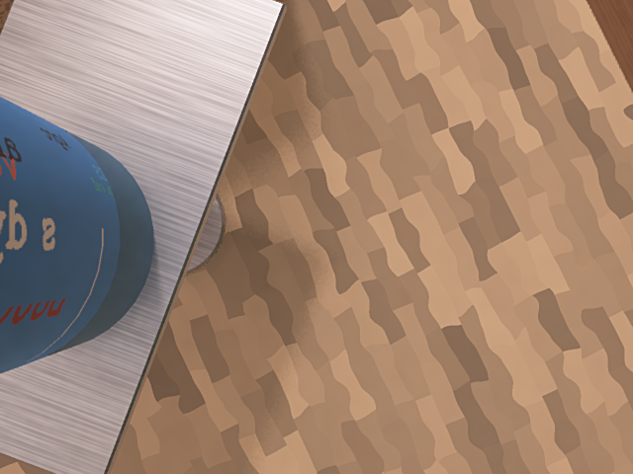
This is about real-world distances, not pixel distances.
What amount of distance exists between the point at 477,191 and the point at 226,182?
17.4 cm

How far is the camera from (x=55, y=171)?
0.149 m

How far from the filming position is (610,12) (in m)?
1.149

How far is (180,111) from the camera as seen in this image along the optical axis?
9.09 inches

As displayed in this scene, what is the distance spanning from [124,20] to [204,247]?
0.588 ft

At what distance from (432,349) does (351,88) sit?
190 mm

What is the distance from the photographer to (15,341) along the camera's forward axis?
14.1 cm

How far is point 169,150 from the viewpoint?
230 mm

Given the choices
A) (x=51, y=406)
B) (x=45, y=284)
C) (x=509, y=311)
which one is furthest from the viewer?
(x=509, y=311)

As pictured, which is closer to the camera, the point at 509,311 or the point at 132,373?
the point at 132,373

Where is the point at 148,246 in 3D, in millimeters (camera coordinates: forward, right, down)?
(222, -66, 4)

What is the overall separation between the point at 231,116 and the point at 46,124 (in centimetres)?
7.8

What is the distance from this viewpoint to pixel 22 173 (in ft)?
0.425

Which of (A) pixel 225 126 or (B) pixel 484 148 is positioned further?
(B) pixel 484 148

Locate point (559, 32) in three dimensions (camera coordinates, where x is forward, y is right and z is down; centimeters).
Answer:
(39.7, 17.1, -14.4)

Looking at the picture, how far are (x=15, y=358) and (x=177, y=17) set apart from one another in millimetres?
149

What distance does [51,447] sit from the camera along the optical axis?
0.741ft

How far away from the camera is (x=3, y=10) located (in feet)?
0.942

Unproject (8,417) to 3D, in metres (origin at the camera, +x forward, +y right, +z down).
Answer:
(0.226, -0.123, 0.072)

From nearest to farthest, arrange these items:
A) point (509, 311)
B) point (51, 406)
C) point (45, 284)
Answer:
1. point (45, 284)
2. point (51, 406)
3. point (509, 311)

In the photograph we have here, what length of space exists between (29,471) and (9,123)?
13.20 inches

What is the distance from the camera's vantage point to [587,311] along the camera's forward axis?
0.390m

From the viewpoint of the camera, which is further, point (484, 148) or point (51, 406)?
point (484, 148)
